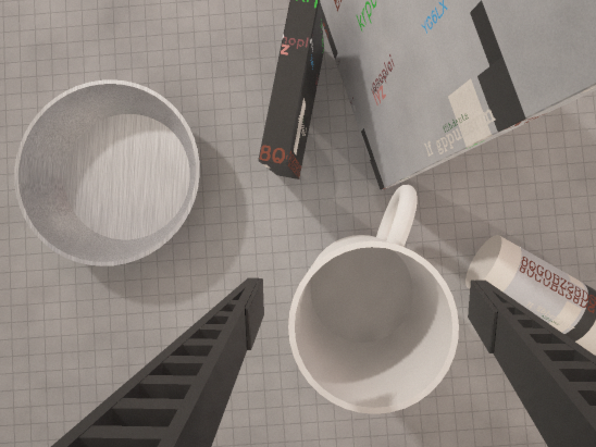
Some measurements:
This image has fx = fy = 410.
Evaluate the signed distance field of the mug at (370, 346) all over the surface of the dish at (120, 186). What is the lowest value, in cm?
9.3 cm
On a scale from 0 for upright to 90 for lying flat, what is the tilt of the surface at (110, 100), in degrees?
30 deg
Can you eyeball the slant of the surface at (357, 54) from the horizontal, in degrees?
77 deg
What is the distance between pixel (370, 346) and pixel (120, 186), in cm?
22.5 cm
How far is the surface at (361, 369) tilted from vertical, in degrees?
0 deg
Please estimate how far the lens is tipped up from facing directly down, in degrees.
6 deg
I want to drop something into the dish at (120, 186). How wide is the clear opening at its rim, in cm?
12.7 cm
